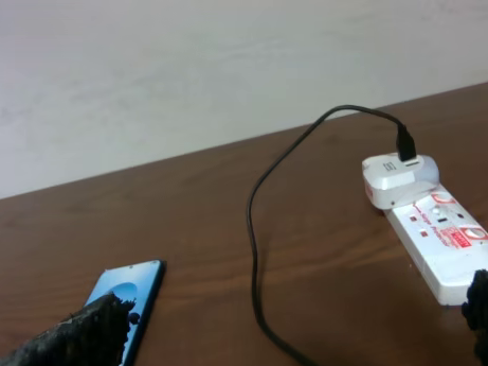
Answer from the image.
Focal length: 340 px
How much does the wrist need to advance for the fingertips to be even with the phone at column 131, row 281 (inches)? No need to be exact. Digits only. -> 8
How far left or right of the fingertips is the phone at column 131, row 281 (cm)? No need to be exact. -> left: 15
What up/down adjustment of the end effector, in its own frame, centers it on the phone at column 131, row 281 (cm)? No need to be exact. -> down: 16
